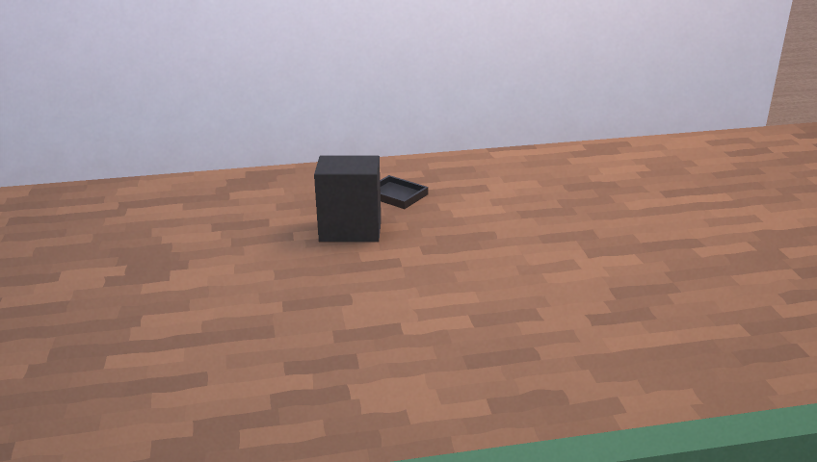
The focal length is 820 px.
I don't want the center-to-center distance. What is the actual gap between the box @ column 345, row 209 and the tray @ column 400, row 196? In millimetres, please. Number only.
48

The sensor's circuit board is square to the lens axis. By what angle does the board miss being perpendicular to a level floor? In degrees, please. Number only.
29

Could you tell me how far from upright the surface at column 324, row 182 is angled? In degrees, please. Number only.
0

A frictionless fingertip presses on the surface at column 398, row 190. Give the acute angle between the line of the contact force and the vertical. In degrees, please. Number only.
1

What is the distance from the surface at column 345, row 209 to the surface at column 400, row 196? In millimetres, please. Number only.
151

